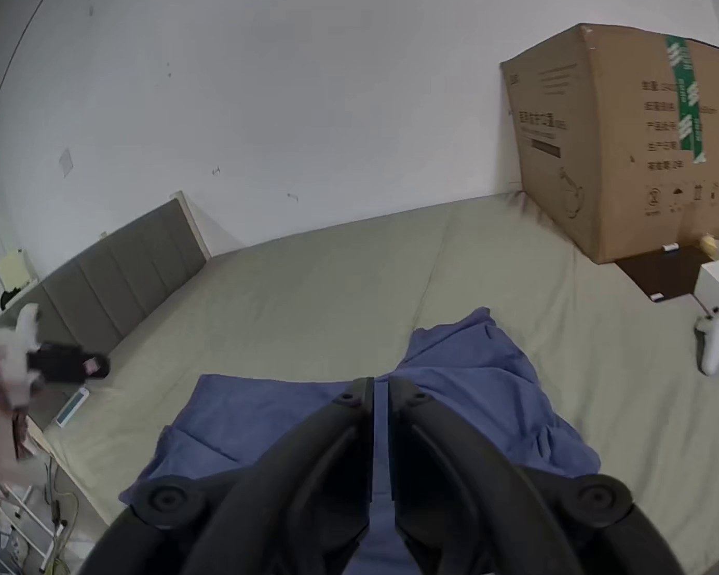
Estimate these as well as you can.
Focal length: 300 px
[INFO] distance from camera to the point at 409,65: 83 centimeters
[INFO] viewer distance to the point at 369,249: 90 centimeters
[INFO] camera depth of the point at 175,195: 125 centimeters
